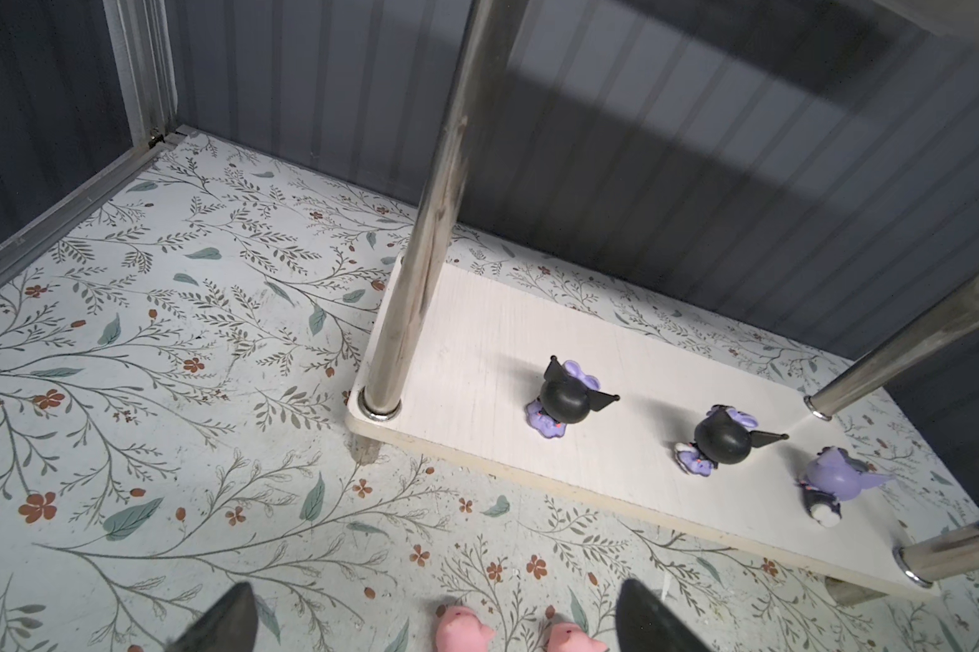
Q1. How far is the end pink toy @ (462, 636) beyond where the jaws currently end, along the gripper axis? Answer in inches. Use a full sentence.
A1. The forward distance from the fingertips along the tool axis to the end pink toy @ (462, 636) is 3.8 inches.

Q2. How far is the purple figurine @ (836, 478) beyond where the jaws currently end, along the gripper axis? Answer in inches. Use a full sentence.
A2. The forward distance from the fingertips along the tool axis to the purple figurine @ (836, 478) is 8.0 inches.

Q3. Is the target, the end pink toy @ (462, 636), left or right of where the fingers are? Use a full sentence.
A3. With respect to the fingers, the end pink toy @ (462, 636) is located on the right.

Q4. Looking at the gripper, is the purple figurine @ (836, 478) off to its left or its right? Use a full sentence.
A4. The side of the gripper that the purple figurine @ (836, 478) is on is the right.

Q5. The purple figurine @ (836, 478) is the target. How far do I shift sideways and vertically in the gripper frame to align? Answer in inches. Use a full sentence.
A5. To center the purple figurine @ (836, 478) on the tool axis, the gripper moves 13.0 inches to the right and 5.7 inches down.

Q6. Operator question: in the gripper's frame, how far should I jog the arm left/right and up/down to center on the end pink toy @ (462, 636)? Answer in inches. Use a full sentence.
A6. In the gripper's own frame, pointing the fingers straight at the end pink toy @ (462, 636) calls for a shift of 0.7 inches to the right and 6.4 inches down.

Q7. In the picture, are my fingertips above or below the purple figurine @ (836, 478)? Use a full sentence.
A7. The fingertips appear below the purple figurine @ (836, 478) in the picture.

